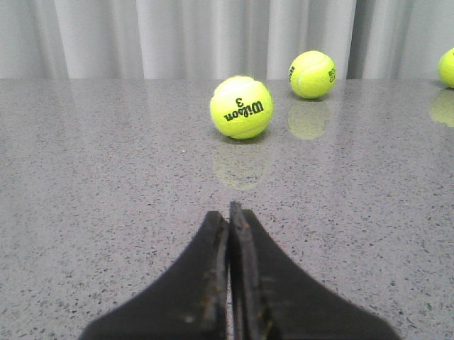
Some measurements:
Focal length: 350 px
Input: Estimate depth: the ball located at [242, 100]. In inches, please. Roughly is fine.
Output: Roughly 14 inches from the viewpoint.
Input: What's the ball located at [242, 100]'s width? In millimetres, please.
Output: About 65 millimetres.
